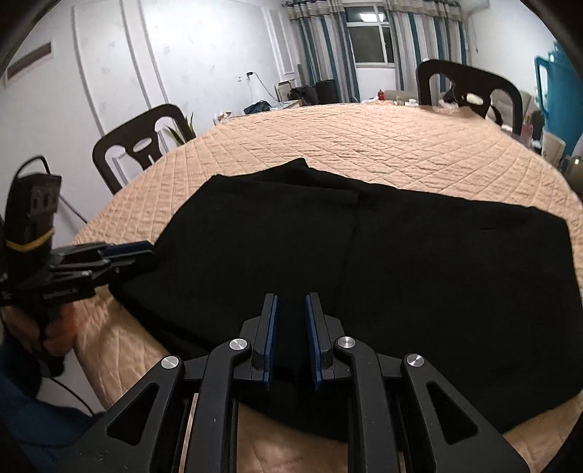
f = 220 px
Q1. Which has the larger depth value, the spot at pixel 420,272 or the spot at pixel 235,360?
A1. The spot at pixel 420,272

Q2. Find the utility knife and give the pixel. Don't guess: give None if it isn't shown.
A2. None

Q3. Give the depth of the pants at pixel 400,254 relative to the camera. [m]
Don't guess: give None if it isn't shown.
A3. 0.134 m

